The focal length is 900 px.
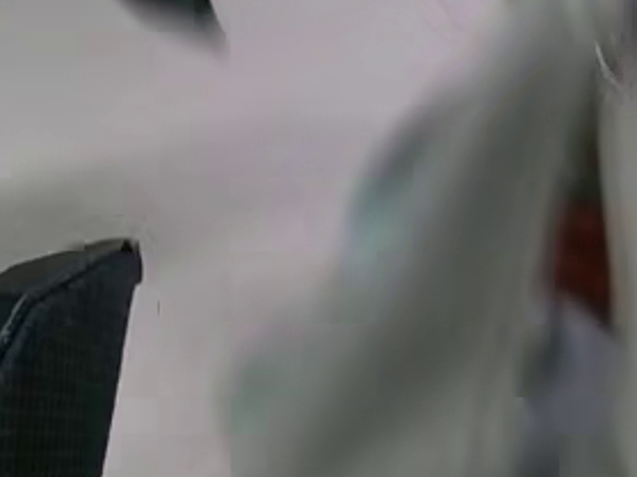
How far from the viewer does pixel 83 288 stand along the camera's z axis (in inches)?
3.35

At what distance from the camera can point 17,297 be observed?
0.251ft

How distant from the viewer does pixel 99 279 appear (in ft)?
0.29

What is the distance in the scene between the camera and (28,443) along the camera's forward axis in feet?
0.24

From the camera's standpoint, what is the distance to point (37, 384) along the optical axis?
0.07 meters
